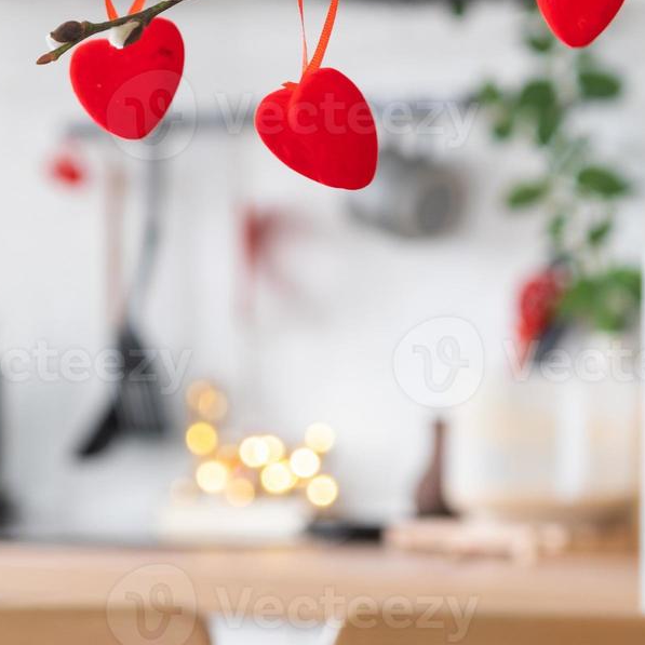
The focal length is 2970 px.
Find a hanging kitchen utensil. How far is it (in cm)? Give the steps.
Position in the image: (131, 347)
Edge pixels: (128, 433), (148, 162)
Size in pixels = sqrt((148 - 128)^2 + (433 - 162)^2) = 272 px
True size ≈ 29.8 cm
Depth = focal length * true size / size in pixels = 2970 * 29.8 / 272 = 325.4 cm
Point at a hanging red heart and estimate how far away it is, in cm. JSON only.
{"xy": [320, 104], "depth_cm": 108.9}
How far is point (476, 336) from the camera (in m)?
3.04
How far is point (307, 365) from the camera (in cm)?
316.8
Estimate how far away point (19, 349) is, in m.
3.40
